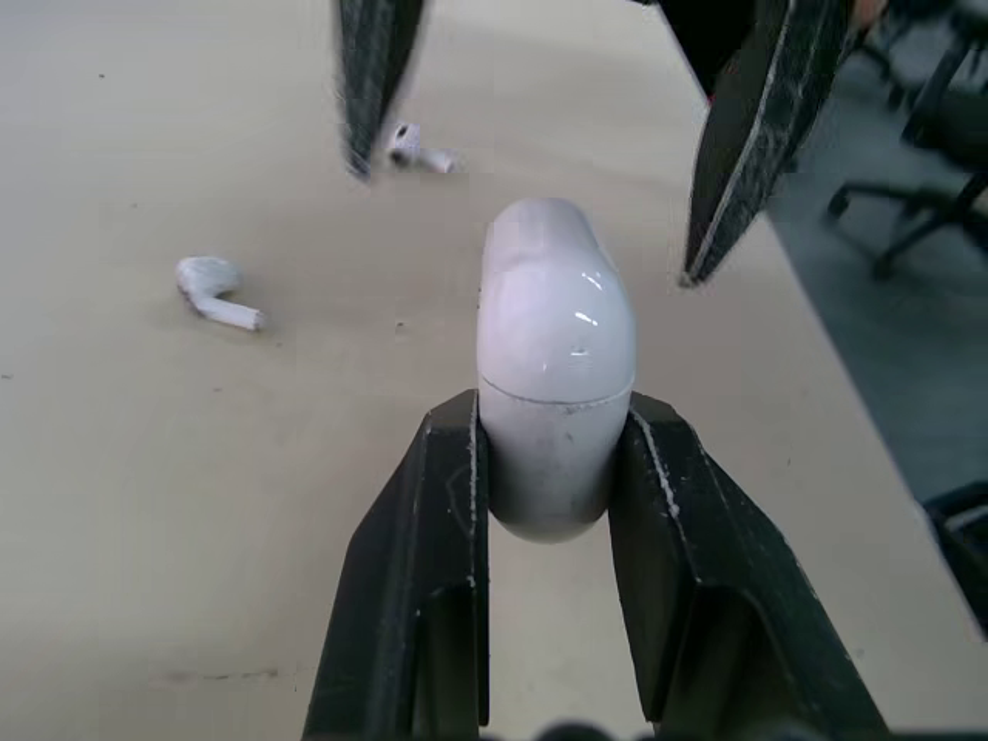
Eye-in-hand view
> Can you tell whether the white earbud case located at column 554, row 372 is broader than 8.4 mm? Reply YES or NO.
YES
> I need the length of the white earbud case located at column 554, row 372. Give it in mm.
The actual length of the white earbud case located at column 554, row 372 is close to 49 mm.
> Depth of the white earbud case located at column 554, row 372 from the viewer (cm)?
The white earbud case located at column 554, row 372 lies at roughly 7.1 cm from the camera.
